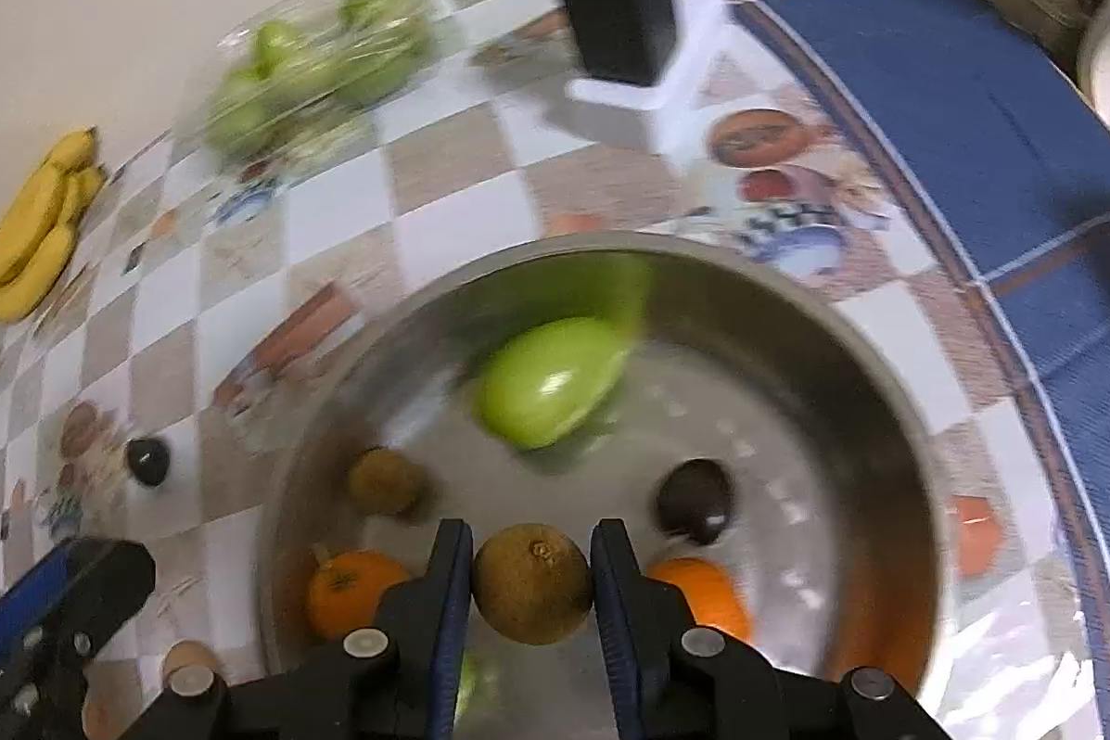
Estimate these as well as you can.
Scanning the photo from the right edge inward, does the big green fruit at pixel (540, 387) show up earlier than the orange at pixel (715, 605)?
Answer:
no
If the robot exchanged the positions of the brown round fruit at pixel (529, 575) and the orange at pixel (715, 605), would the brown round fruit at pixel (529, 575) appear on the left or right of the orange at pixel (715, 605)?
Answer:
right
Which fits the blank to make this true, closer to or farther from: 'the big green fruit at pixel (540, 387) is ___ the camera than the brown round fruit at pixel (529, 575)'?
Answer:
farther from
